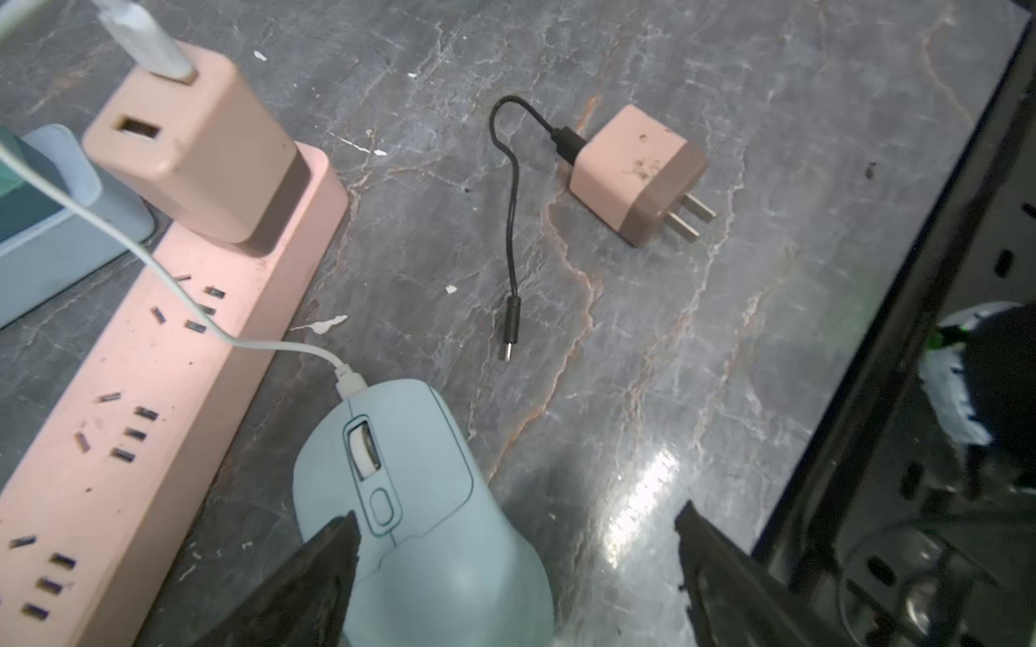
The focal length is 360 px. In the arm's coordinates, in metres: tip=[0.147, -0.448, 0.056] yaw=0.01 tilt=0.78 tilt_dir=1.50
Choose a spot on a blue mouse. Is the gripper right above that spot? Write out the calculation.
Blue mouse: at (427, 505)
Where the gripper would land: (510, 515)
Error right in the image ≈ -0.026 m
Error up in the image ≈ 0.003 m
Image right, in the arm's axes = (cos(yaw), sin(yaw)) = (cos(0.01), sin(0.01)) = (1.000, 0.010)
Image up, in the arm's axes = (-sin(yaw), cos(yaw)) = (-0.010, 1.000)
Move = error right * image right + error up * image up = -0.026 * (1.000, 0.010) + 0.003 * (-0.010, 1.000) = (-0.026, 0.003) m
New position = tip + move = (0.147, -0.448) + (-0.026, 0.003) = (0.121, -0.445) m
Length of the move = sqrt((-0.026)^2 + 0.003^2) = 0.026 m
Lined up (within 0.02 m)? 0.026 >= 0.02, so no
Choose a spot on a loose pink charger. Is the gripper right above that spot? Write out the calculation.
Loose pink charger: at (632, 173)
Where the gripper would land: (510, 515)
Error right in the image ≈ 0.051 m
Error up in the image ≈ 0.121 m
Image right, in the arm's axes = (cos(yaw), sin(yaw)) = (cos(0.01), sin(0.01)) = (1.000, 0.010)
Image up, in the arm's axes = (-sin(yaw), cos(yaw)) = (-0.010, 1.000)
Move = error right * image right + error up * image up = 0.051 * (1.000, 0.010) + 0.121 * (-0.010, 1.000) = (0.050, 0.122) m
New position = tip + move = (0.147, -0.448) + (0.050, 0.122) = (0.197, -0.326) m
Length of the move = sqrt(0.050^2 + 0.122^2) = 0.132 m
Lined up (within 0.02 m)? 0.132 >= 0.02, so no
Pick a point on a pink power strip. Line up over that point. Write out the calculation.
Pink power strip: at (141, 392)
Where the gripper would land: (510, 515)
Error right in the image ≈ -0.124 m
Error up in the image ≈ 0.036 m
Image right, in the arm's axes = (cos(yaw), sin(yaw)) = (cos(0.01), sin(0.01)) = (1.000, 0.010)
Image up, in the arm's axes = (-sin(yaw), cos(yaw)) = (-0.010, 1.000)
Move = error right * image right + error up * image up = -0.124 * (1.000, 0.010) + 0.036 * (-0.010, 1.000) = (-0.124, 0.035) m
New position = tip + move = (0.147, -0.448) + (-0.124, 0.035) = (0.023, -0.413) m
Length of the move = sqrt((-0.124)^2 + 0.035^2) = 0.129 m
Lined up already (within 0.02 m)? 0.129 >= 0.02, so no
